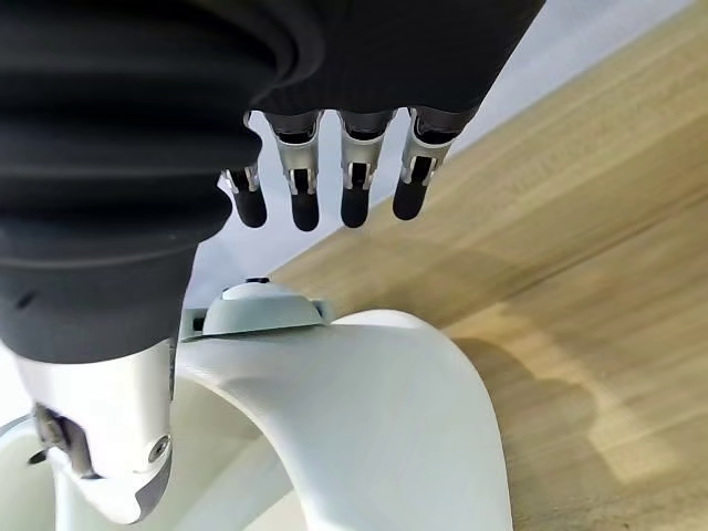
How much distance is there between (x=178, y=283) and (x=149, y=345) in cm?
1.4

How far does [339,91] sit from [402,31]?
0.019 m

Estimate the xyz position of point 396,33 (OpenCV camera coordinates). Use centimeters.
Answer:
(1.0, -4.4, 6.2)

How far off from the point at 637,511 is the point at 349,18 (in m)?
0.252

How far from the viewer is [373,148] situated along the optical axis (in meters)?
0.138

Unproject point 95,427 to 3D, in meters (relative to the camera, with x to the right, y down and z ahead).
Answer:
(-0.052, 0.031, 0.075)

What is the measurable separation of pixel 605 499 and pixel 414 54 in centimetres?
23.6

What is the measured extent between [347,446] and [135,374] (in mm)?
63

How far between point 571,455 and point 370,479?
6.06 inches

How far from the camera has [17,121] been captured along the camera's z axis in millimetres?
41

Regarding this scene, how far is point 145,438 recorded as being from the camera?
0.270ft

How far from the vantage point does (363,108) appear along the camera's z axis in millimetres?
86

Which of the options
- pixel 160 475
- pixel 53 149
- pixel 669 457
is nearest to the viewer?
pixel 53 149

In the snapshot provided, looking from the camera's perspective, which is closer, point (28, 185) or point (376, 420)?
point (28, 185)

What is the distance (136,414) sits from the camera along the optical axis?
0.252ft

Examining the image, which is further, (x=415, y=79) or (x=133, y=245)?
(x=415, y=79)

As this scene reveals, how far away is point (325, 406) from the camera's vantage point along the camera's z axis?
108mm

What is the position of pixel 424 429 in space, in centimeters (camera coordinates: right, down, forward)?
(3.4, 5.7, 13.5)

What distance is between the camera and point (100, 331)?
0.203 feet

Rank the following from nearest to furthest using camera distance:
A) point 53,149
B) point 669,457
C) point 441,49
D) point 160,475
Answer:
point 53,149 < point 441,49 < point 160,475 < point 669,457

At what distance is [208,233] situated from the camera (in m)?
0.064

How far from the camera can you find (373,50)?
0.065m

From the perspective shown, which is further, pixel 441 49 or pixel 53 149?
pixel 441 49
